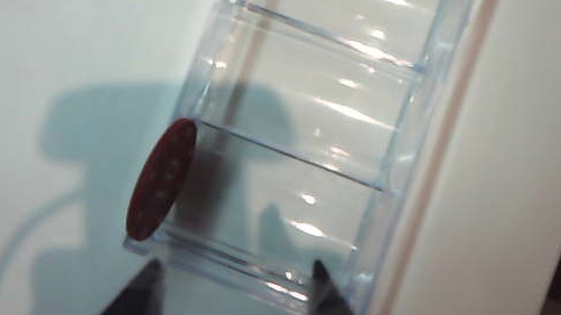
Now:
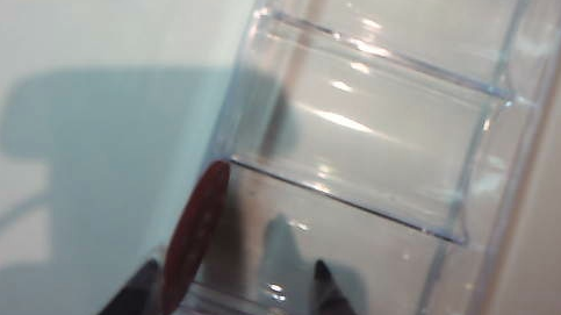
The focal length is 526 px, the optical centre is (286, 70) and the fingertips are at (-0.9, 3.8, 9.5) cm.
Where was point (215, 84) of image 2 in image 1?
[188, 58]
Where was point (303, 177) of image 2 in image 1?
[261, 136]
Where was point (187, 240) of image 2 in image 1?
[156, 175]
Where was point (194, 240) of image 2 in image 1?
[163, 178]
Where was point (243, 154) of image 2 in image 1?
[210, 116]
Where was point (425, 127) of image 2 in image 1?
[363, 97]
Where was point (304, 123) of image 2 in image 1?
[263, 93]
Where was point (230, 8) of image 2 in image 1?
out of view
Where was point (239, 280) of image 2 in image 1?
[206, 223]
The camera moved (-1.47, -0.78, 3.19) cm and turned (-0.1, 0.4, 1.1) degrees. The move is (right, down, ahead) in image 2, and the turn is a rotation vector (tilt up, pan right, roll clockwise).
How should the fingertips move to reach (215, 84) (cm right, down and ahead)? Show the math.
Same point in image 1: (188, 58)
Lens distortion: small
Corrected for the turn = (188, 58) rotated by (0.1, -0.4, -1.1) degrees = (184, 59)
Parallax in x = 184 − 215 = -31 px
Pixels from centre = 184 − 286 = -102 px
Depth = (focal length × move right − pixels from centre × move ahead) ÷ parallax = (526 × (-1.47) − (-102) × 3.19) ÷ (-31) = (-773.22 − (-325.38)) ÷ (-31) = -447.84 ÷ (-31) = 14.4 cm
Right of the camera = (x − centre x) × depth ÷ focal length = (215 − 286) × 14.4 ÷ 526 = -1.9 cm
Down from the camera = (y − centre y) × depth ÷ focal length = (84 − 70) × 14.4 ÷ 526 = 0.4 cm
Offset = (right, down, depth) − fingertips = (-1.9, 0.4, 14.4) − (-0.9, 3.8, 9.5) = (-1.0, -3.4, 4.9) cm
If I closed now, would that point be between the fingertips? no
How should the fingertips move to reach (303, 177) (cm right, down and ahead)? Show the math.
Same point in image 1: (261, 136)
Lens distortion: small
Corrected for the turn = (261, 136) rotated by (0.1, -0.4, -1.1) degrees = (259, 136)
Parallax in x = 259 − 303 = -44 px
Pixels from centre = 259 − 286 = -27 px
Depth = (focal length × move right − pixels from centre × move ahead) ÷ parallax = (526 × (-1.47) − (-27) × 3.19) ÷ (-44) = (-773.22 − (-86.13)) ÷ (-44) = -687.09 ÷ (-44) = 15.6 cm
Right of the camera = (x − centre x) × depth ÷ focal length = (303 − 286) × 15.6 ÷ 526 = 0.5 cm
Down from the camera = (y − centre y) × depth ÷ focal length = (177 − 70) × 15.6 ÷ 526 = 3.2 cm
Offset = (right, down, depth) − fingertips = (0.5, 3.2, 15.6) − (-0.9, 3.8, 9.5) = (1.4, -0.6, 6.1) cm
If I closed now, would that point be between the fingertips? no
